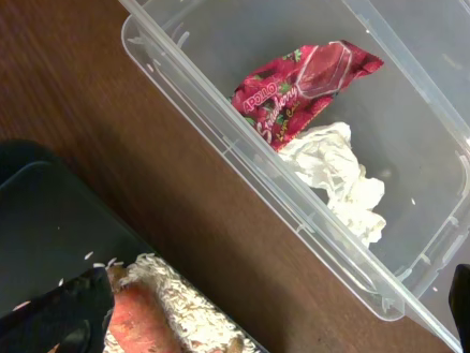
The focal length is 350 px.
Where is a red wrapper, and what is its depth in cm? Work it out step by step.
Pixel: (299, 86)
Edge pixels: (285, 55), (326, 106)
Size in the image = sqrt((326 - 285)^2 + (106 - 55)^2) = 65 px
True size ≈ 5.2 cm
Distance from the camera = focal length * true size / size in the image = 350 * 5.2 / 65 = 28.0 cm
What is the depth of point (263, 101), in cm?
26.8
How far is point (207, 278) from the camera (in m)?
0.261
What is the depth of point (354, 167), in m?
0.275
